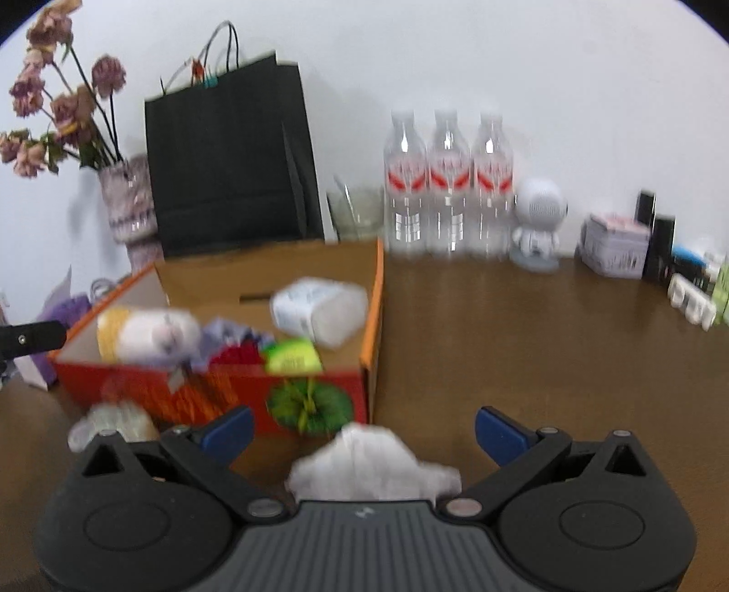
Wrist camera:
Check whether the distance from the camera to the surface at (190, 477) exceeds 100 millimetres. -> no
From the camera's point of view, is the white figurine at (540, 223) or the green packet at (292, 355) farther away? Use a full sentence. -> Between the white figurine at (540, 223) and the green packet at (292, 355), the one that lies farther from the camera is the white figurine.
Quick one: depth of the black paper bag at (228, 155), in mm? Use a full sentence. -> In this image, the depth of the black paper bag at (228, 155) is roughly 394 millimetres.
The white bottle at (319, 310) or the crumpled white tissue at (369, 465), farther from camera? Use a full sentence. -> Of the white bottle at (319, 310) and the crumpled white tissue at (369, 465), the one with the larger depth is the white bottle.
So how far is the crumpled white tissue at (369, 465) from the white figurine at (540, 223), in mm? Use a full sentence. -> The white figurine at (540, 223) lies at a distance from the crumpled white tissue at (369, 465) of about 418 millimetres.
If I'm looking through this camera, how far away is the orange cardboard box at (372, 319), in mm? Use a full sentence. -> In this image, the depth of the orange cardboard box at (372, 319) is roughly 230 millimetres.
